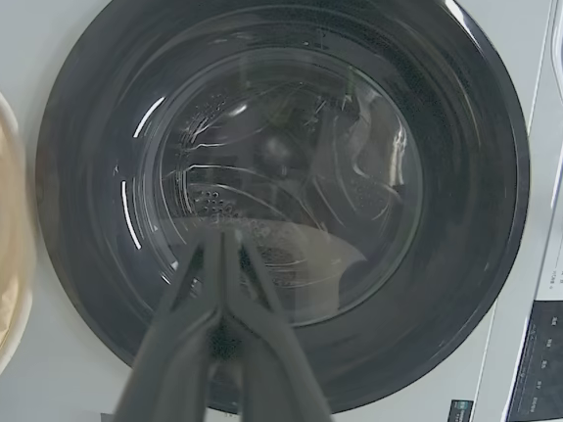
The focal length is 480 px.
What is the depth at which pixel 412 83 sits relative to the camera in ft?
1.551

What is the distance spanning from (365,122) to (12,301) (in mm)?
432

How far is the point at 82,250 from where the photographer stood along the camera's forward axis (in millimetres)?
501

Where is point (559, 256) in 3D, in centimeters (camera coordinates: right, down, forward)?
(28.8, 4.7, 52.8)

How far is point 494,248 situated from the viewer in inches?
19.10

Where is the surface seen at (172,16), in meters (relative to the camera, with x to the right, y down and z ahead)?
(-0.102, -0.185, 0.446)

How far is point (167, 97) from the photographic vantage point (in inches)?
19.34

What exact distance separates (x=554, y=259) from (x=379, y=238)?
0.181 m

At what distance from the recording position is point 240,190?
540 mm

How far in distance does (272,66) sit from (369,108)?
10.8 centimetres

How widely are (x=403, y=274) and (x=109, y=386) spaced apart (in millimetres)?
385

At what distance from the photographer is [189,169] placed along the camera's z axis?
20.91 inches

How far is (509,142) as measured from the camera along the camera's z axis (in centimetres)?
45.3

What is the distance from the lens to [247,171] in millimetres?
534

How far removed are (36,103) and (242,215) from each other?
0.846ft

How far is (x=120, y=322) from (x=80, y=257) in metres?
0.083

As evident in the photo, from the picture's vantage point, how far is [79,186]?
489mm

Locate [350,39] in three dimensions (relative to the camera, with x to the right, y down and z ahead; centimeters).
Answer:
(6.7, -16.6, 47.1)
